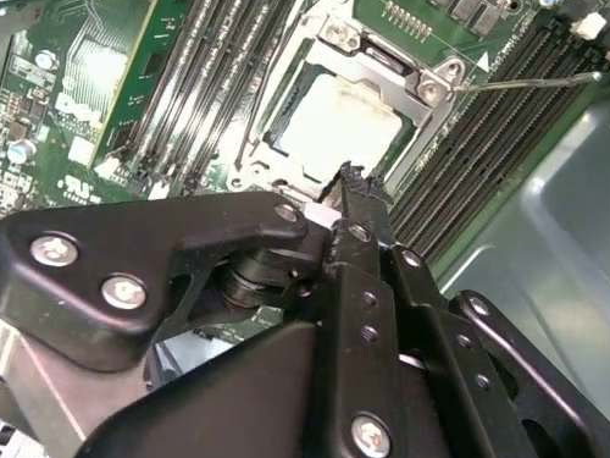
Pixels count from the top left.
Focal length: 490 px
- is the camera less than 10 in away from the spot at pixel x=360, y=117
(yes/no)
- Yes
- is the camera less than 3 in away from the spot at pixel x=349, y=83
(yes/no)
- No
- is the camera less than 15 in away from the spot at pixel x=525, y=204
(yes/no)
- Yes
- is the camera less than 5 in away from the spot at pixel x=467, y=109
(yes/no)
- No
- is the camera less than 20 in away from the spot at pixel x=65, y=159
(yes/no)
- Yes
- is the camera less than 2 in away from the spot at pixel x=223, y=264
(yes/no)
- No
